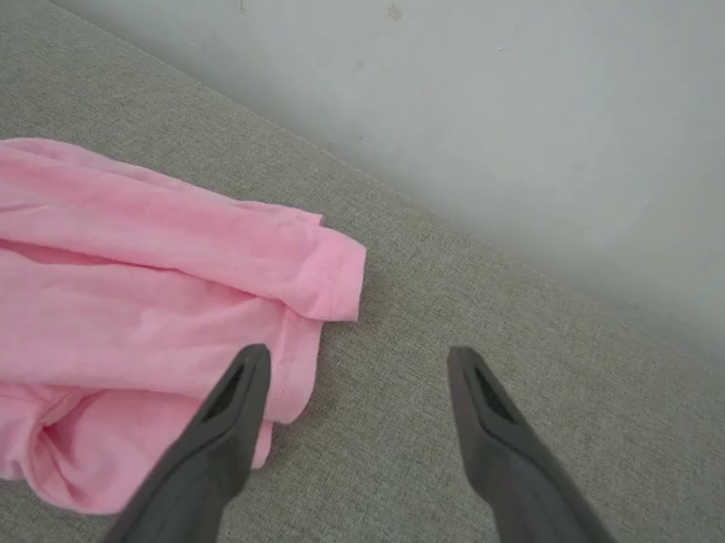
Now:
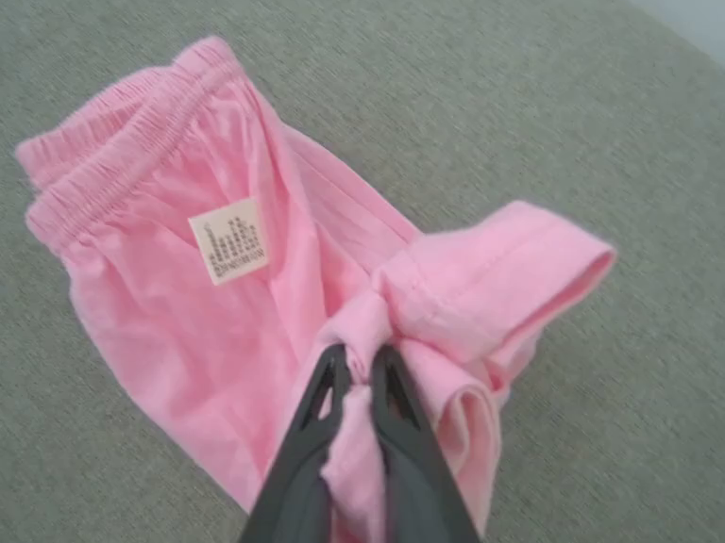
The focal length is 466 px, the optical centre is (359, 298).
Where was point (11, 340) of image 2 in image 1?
out of view
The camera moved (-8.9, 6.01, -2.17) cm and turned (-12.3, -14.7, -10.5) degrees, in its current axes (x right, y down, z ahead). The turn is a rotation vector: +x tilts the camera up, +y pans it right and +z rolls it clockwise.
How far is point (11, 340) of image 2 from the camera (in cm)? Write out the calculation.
Match in image 1: out of view, so can't triangulate
Estimated depth ~ 22.5 cm
